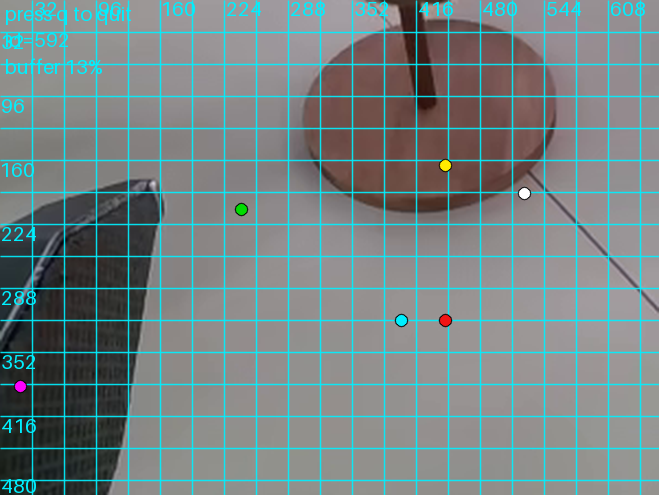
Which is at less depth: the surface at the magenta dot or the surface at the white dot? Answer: the surface at the magenta dot
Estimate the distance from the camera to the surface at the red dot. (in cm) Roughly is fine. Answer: 41 centimeters
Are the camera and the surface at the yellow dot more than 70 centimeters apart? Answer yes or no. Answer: no
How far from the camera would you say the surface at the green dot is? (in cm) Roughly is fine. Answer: 47 centimeters
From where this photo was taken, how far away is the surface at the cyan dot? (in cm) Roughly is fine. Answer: 41 centimeters
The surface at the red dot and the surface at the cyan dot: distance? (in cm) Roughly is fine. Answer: 2 centimeters
